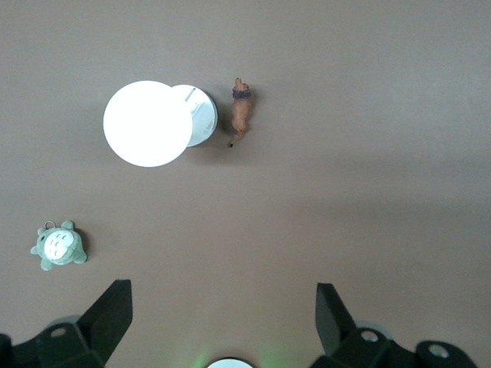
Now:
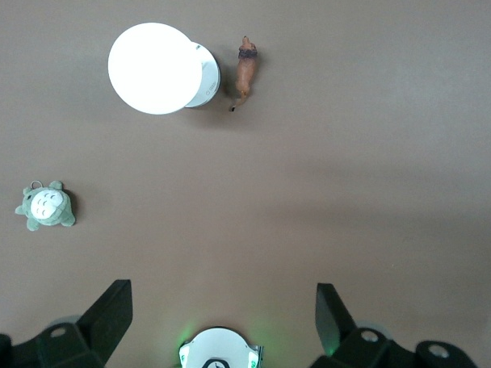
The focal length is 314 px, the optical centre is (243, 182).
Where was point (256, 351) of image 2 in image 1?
out of view
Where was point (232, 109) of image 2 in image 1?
[231, 145]
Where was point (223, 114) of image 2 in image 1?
[222, 150]
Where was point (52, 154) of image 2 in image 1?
[62, 196]
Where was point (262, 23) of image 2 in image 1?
[254, 61]
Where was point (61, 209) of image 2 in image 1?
[73, 248]
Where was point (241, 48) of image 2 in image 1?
[235, 89]
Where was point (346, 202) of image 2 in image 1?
[349, 230]
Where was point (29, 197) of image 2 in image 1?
[42, 238]
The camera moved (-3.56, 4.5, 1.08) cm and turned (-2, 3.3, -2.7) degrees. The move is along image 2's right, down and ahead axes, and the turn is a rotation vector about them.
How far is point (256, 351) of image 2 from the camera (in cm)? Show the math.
In image 1: out of view, so can't triangulate
Depth: about 73.5 cm
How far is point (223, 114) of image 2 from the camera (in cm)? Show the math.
In image 1: (222, 150)
Lens distortion: small
Corrected for the turn = (222, 150) rotated by (2, -3.3, 2.7) degrees = (205, 137)
Disparity in y = 137 - 114 = 23 px
Pixels from centre = 137 - 182 = -45 px
Depth = (focal length * move down - pixels from centre * move ahead) / disparity = (314 * 4.5 - (-45) * 1.08) / 23 = (1413 - (-48.6)) / 23 = 1461.6 / 23 = 63.5 cm
